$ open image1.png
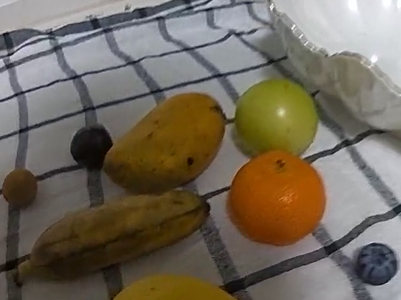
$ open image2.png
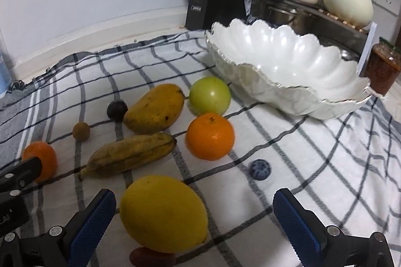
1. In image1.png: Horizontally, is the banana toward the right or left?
left
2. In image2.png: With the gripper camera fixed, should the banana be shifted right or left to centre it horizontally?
right
